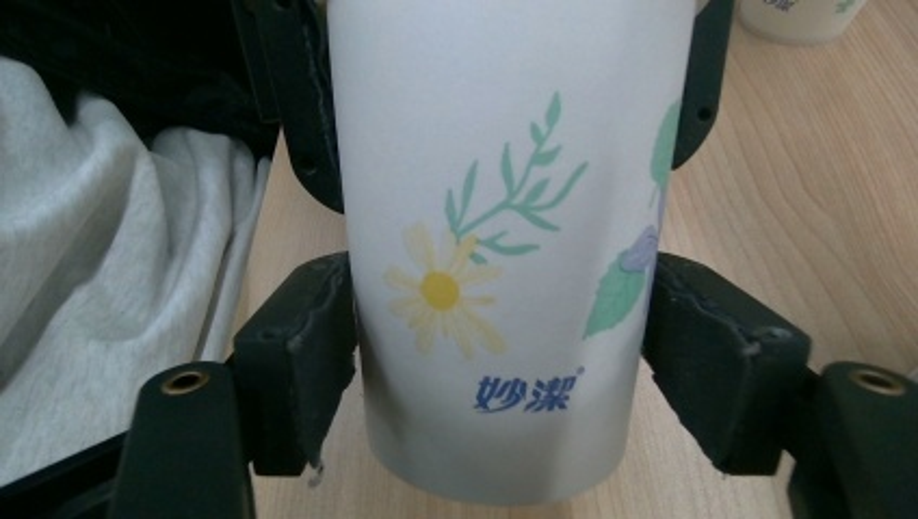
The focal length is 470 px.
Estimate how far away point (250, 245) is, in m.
0.234
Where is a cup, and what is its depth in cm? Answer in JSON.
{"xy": [507, 98], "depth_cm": 6.1}
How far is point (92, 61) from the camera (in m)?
0.228
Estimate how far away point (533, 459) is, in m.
0.083
